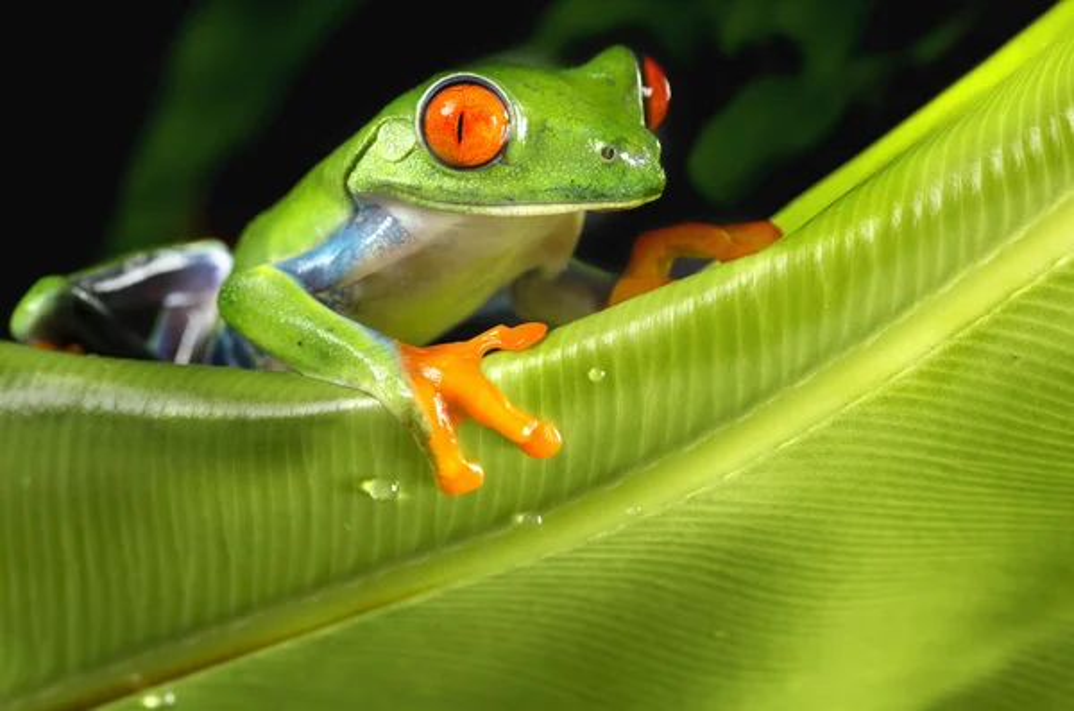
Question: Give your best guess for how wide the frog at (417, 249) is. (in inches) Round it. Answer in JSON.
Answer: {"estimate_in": 1}

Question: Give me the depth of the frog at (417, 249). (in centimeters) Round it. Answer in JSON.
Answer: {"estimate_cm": 11}

